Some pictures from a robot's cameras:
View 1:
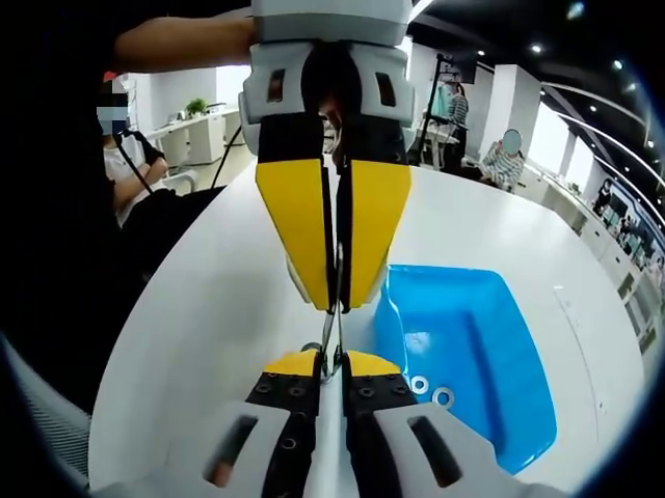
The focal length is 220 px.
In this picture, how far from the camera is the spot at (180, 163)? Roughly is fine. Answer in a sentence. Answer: The depth is 2627 millimeters.
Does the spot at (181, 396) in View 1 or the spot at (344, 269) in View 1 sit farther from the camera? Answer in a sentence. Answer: The spot at (181, 396) in View 1 is the more distant one.
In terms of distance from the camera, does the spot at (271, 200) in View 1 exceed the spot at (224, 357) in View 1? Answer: no
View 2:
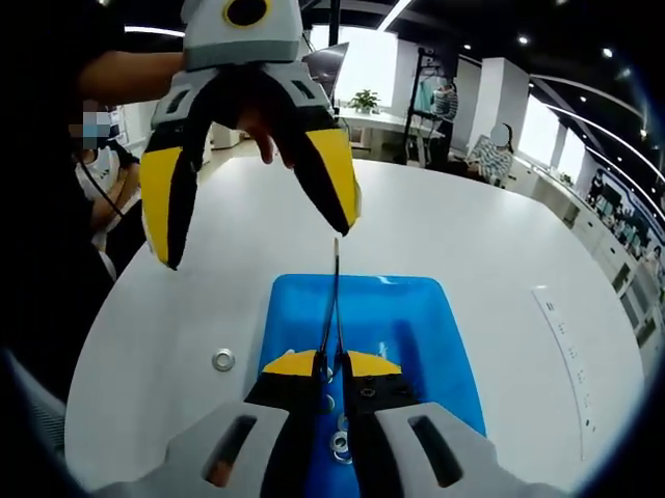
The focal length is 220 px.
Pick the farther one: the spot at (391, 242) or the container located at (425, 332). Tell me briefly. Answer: Looks like the spot at (391, 242).
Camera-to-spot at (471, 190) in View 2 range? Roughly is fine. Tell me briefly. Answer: About 486 millimeters.
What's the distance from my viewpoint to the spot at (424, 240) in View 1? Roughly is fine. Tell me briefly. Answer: Somewhere near 283 millimeters.
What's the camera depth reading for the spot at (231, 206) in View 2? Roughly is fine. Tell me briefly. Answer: Roughly 321 millimeters from the viewpoint.
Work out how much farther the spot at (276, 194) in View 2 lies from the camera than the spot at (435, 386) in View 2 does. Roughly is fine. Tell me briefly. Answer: Roughly 236 millimeters.
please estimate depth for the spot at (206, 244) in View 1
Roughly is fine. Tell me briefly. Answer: Looks like 238 millimeters.
